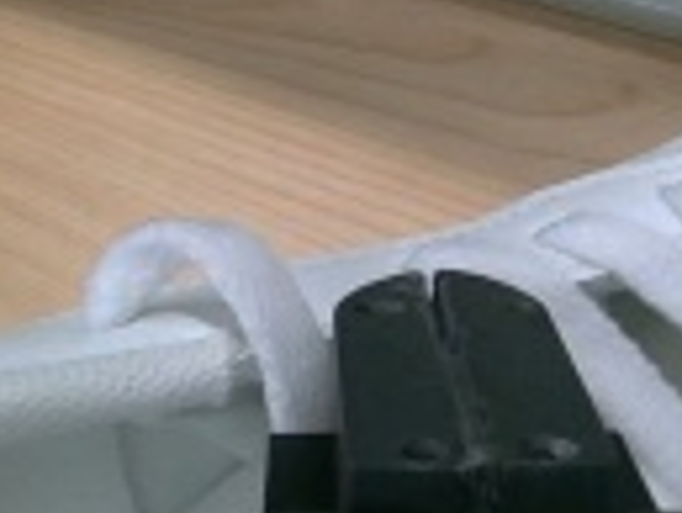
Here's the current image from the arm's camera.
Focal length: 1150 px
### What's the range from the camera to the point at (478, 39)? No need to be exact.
0.24m

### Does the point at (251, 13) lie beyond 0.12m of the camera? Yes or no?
yes

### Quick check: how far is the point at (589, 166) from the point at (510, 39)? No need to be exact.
0.04m

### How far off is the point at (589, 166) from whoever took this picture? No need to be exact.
0.22m

